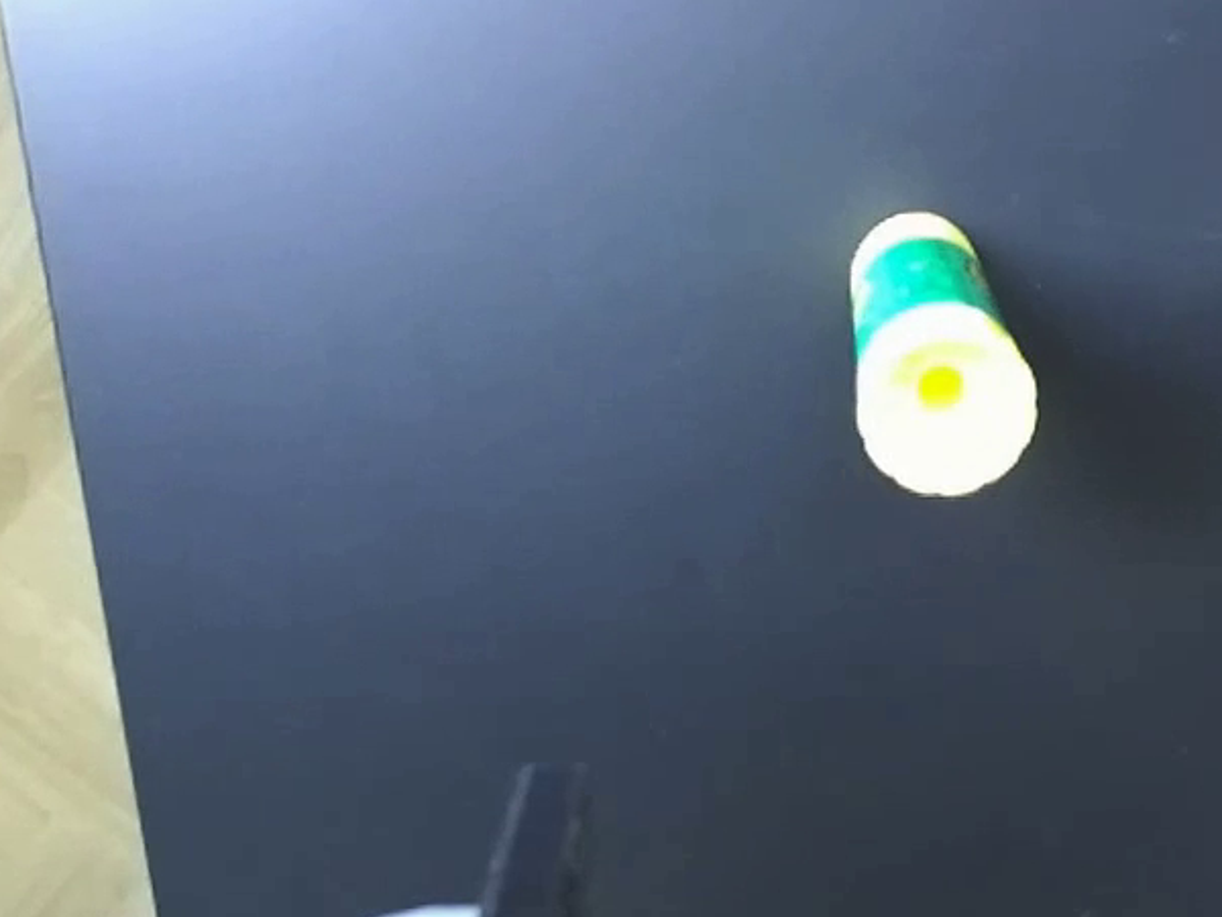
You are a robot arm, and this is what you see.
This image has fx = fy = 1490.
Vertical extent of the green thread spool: 116 millimetres
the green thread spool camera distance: 268 millimetres
